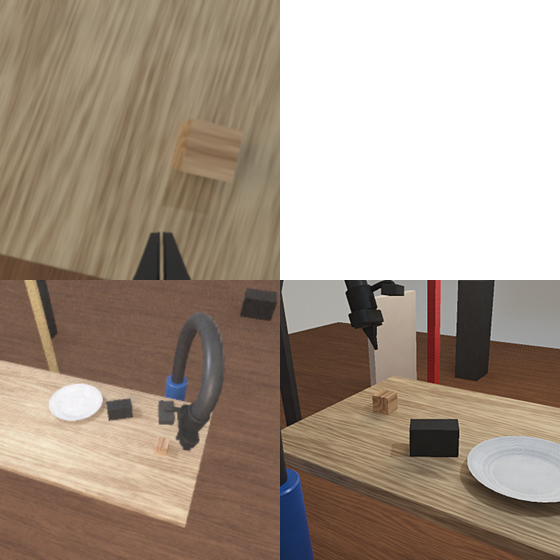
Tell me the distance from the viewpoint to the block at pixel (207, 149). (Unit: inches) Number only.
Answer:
8.8
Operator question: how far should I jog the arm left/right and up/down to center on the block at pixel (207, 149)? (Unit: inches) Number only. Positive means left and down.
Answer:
[-1.5, -0.2]
